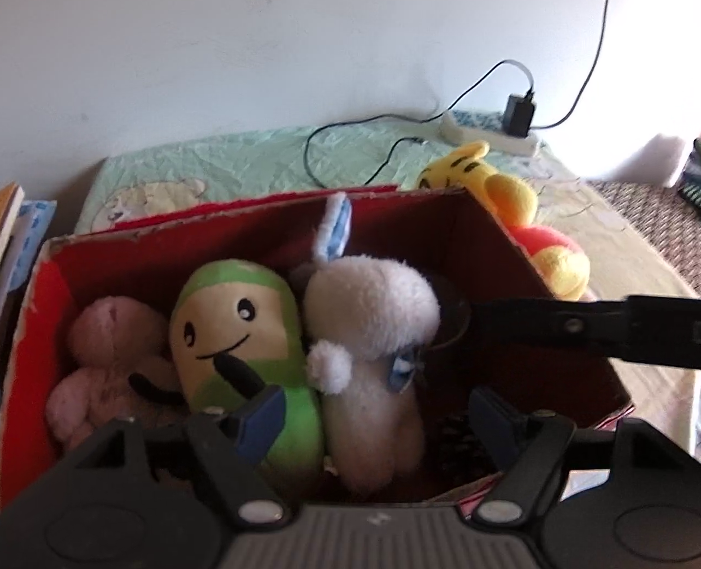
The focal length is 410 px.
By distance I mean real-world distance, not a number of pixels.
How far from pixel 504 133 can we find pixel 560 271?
0.465m

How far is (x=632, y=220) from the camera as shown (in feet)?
2.526

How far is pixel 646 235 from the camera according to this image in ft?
2.397

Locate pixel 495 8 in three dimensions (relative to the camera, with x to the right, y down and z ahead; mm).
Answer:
(242, -489, 561)

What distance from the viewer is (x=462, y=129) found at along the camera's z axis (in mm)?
604

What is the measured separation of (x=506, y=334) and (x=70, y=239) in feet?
0.804

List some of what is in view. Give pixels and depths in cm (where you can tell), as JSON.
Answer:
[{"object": "white bunny", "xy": [370, 325], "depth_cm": 19.4}, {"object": "red shirt", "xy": [544, 242], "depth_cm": 26.1}, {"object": "green-and-cream smiling plush", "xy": [239, 336], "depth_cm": 18.8}, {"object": "red cardboard box", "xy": [31, 314]}, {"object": "patterned seat", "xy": [697, 237], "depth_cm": 76.8}, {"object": "pink plush", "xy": [102, 357], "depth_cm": 19.5}]

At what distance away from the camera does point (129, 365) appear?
0.200 m

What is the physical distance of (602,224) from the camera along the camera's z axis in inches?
19.77

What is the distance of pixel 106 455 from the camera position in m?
0.076

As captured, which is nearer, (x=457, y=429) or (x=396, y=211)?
(x=457, y=429)

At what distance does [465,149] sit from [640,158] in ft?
3.280

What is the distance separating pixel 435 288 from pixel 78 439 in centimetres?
26.5

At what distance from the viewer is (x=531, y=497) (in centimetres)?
6.0

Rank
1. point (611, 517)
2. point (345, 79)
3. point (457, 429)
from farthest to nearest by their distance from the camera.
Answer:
point (345, 79) > point (457, 429) > point (611, 517)

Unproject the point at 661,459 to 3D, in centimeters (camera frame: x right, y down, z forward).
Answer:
(7.0, 4.0, 6.6)

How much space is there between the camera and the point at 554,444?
77mm

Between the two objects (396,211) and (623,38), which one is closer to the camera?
(396,211)
